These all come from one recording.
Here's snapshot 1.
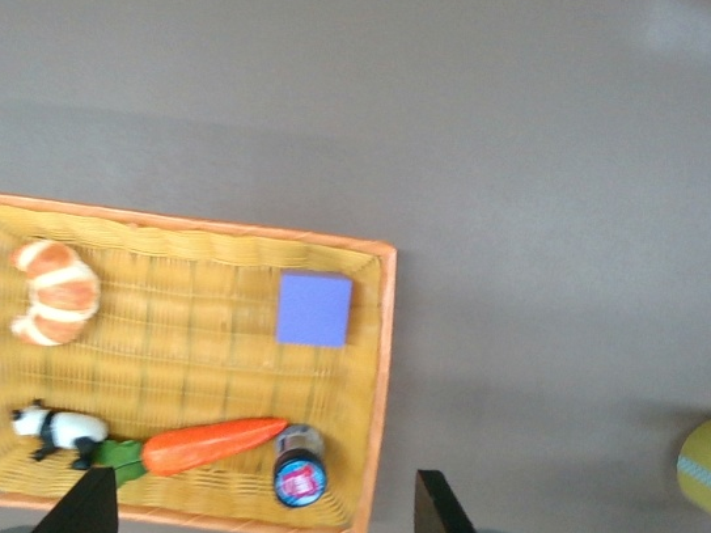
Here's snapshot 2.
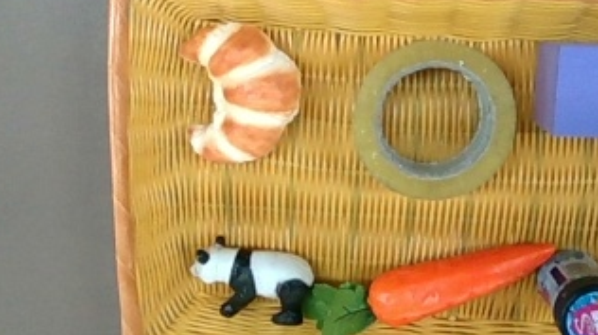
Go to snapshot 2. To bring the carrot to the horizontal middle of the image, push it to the left.
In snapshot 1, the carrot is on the left.
